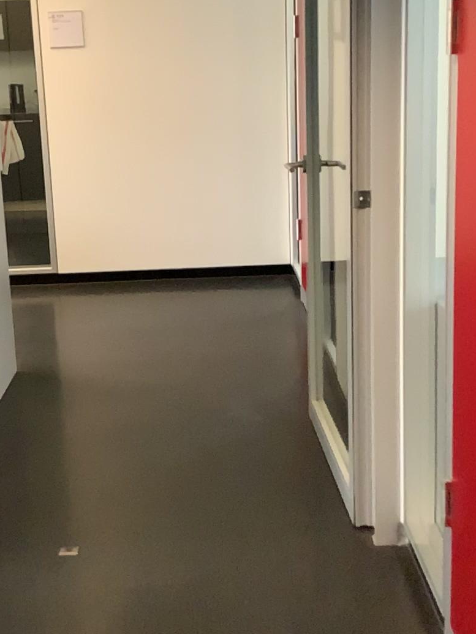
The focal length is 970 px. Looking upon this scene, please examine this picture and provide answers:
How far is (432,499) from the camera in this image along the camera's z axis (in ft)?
9.28

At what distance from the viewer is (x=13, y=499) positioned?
339 centimetres

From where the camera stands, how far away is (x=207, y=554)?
3032 millimetres

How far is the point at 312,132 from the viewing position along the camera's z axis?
4147mm

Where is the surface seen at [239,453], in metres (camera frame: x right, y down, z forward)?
(0.00, 0.51, 3.71)

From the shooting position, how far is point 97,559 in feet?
9.89

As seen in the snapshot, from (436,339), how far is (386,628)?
2.56ft

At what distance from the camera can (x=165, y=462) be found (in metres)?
3.64

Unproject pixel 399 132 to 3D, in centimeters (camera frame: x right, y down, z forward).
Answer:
(45, -52, 271)

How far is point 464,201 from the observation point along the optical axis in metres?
2.14

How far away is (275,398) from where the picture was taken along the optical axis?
13.9ft

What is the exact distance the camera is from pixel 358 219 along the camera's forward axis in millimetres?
3470

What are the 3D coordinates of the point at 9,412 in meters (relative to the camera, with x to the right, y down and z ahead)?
(-0.97, 0.40, 4.11)
